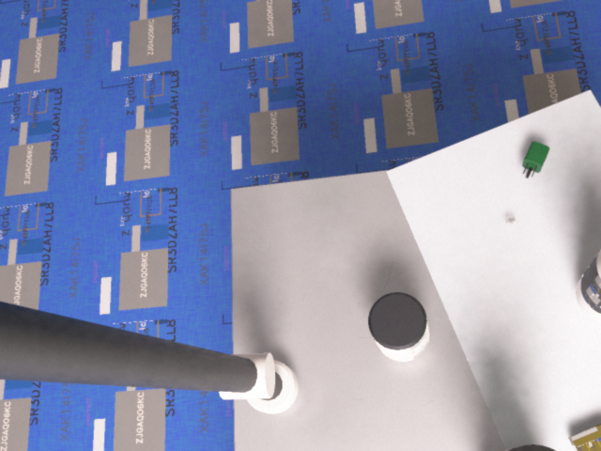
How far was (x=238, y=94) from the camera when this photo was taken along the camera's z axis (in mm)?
2042

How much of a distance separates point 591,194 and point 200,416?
3.720 feet

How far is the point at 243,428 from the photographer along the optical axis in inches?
39.34

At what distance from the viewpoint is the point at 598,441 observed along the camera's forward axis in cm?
88.2

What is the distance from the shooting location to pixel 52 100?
216.6 cm

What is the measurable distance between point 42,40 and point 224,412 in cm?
130.8

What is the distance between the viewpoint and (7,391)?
1893 mm

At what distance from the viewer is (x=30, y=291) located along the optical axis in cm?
197.4

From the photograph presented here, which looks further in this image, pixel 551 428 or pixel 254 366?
pixel 551 428

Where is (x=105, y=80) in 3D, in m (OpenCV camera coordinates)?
(-0.587, -0.437, 2.150)

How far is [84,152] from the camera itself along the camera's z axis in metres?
2.083

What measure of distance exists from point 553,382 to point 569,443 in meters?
0.078

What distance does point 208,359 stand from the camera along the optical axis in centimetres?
67.4

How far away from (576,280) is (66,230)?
4.823ft

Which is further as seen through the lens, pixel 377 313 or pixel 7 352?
pixel 377 313

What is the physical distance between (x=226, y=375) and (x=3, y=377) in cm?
36.1

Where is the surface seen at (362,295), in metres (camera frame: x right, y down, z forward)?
(0.089, 0.101, 1.026)

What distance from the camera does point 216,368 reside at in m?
0.694

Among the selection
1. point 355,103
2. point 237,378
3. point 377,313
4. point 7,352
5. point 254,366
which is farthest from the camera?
point 355,103

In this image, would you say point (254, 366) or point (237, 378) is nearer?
point (237, 378)

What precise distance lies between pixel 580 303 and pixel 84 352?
71.9 cm

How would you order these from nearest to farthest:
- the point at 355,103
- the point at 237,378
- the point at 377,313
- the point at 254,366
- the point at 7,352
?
the point at 7,352, the point at 237,378, the point at 254,366, the point at 377,313, the point at 355,103

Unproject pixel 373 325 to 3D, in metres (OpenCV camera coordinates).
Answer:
(0.092, 0.126, 0.898)
